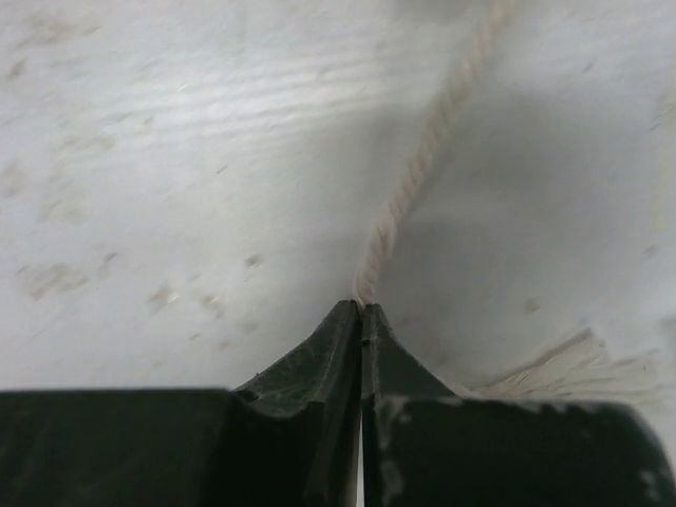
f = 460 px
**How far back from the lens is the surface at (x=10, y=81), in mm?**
141

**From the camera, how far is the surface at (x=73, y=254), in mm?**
153

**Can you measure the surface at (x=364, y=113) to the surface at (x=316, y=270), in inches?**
2.0

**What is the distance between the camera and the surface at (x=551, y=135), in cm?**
13.7

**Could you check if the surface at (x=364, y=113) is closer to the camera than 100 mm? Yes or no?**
No

